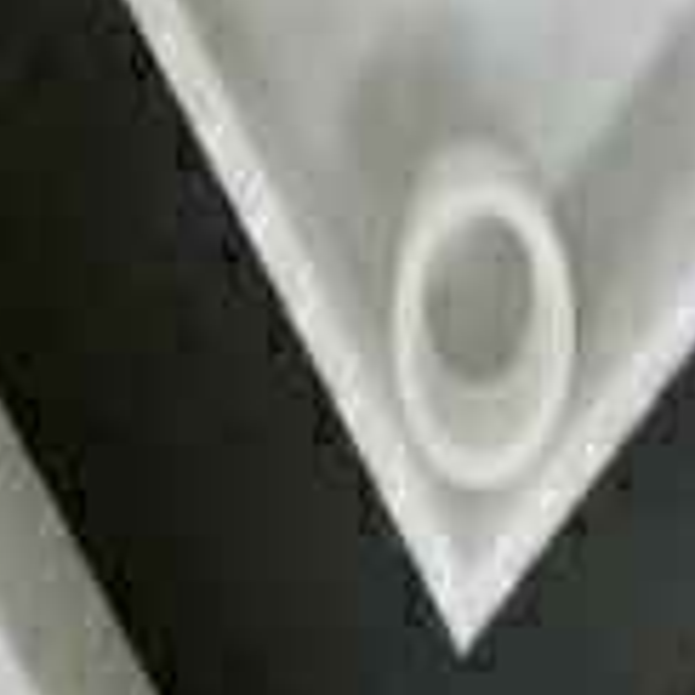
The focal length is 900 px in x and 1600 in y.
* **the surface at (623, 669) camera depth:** 0.203 metres
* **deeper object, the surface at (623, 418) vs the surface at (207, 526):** the surface at (207, 526)
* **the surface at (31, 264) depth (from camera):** 0.198 metres
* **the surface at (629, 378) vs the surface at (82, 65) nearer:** the surface at (629, 378)
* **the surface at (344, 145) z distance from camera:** 0.187 metres
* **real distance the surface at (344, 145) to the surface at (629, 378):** 0.064 metres
